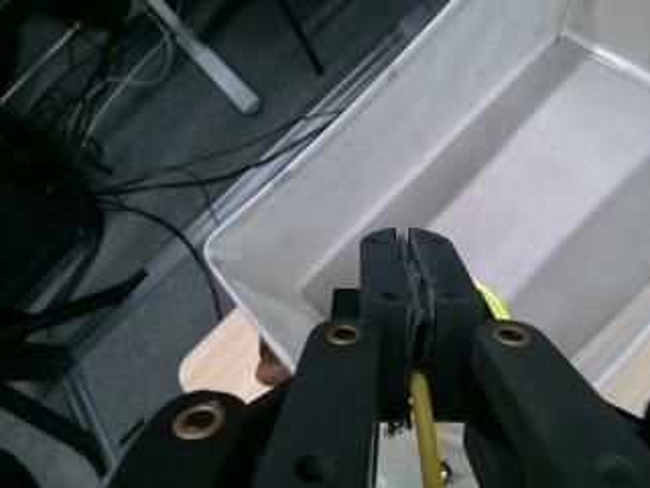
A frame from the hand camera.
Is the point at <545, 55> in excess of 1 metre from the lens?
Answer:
no
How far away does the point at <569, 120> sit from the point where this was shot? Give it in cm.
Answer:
48.1 centimetres
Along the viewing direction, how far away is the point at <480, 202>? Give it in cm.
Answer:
49.2 centimetres
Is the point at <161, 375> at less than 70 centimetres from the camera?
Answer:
no
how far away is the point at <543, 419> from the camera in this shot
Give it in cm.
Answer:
5.2 centimetres
